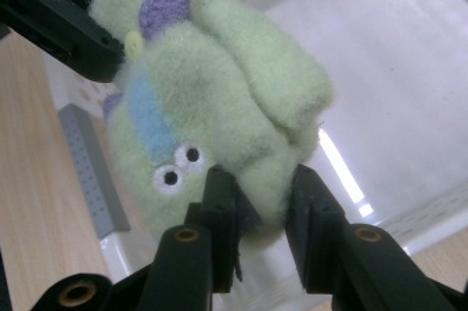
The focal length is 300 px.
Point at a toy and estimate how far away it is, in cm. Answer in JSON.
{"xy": [222, 100], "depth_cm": 8.3}
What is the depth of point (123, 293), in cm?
6.0
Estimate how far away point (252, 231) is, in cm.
9.0
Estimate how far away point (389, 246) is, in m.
0.064
